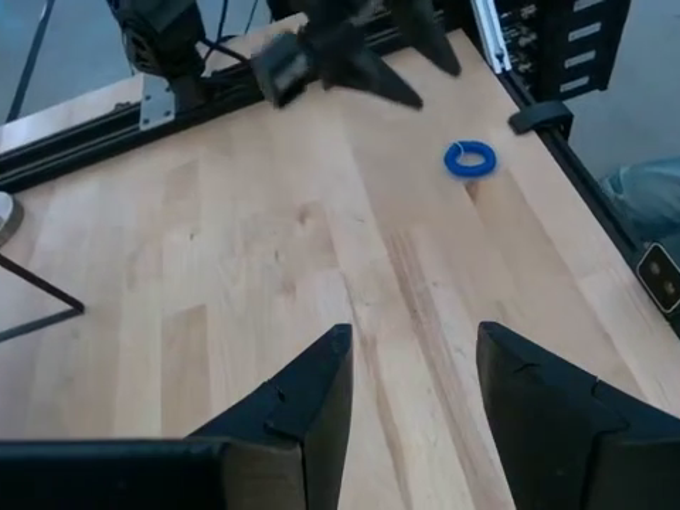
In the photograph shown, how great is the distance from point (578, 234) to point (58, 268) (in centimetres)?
56.5

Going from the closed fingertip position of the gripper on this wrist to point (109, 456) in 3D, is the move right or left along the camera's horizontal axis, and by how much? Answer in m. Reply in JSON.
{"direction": "left", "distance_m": 0.035}

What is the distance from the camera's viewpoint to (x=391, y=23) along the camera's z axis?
616 millimetres

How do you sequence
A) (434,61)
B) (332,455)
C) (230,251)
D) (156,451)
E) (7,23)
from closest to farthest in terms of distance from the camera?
(156,451) < (332,455) < (434,61) < (230,251) < (7,23)

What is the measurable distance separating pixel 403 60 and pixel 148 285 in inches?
16.31

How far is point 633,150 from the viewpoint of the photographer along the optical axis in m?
1.402

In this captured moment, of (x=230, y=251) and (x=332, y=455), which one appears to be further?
(x=230, y=251)

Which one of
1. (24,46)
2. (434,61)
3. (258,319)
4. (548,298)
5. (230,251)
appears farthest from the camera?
(24,46)

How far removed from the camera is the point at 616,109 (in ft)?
4.945

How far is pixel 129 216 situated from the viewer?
1.869 feet

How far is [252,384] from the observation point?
0.404 meters

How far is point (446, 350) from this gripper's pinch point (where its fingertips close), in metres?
0.278

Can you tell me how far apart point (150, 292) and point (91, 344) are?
0.250 feet

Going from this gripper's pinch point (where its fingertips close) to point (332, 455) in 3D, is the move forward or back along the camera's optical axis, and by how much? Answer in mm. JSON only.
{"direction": "back", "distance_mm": 29}

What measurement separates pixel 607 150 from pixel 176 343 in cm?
147.8

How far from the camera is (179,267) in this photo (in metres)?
0.502

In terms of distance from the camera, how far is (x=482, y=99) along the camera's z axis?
1.687 ft

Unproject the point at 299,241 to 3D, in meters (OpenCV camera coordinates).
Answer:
(-0.041, -0.014, 0.476)

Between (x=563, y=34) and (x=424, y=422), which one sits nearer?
(x=424, y=422)

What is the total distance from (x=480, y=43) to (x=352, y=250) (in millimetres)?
328

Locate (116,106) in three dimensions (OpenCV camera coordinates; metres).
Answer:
(-0.327, -0.218, 0.694)

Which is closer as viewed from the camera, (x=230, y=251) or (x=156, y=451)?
(x=156, y=451)

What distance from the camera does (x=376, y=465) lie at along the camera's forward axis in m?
0.339

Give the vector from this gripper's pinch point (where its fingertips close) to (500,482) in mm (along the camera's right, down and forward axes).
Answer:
(95, 138, 201)

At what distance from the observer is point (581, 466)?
6.0cm

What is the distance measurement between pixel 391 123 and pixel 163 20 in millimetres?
281

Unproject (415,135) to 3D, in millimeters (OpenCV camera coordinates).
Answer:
(86, -134, 512)
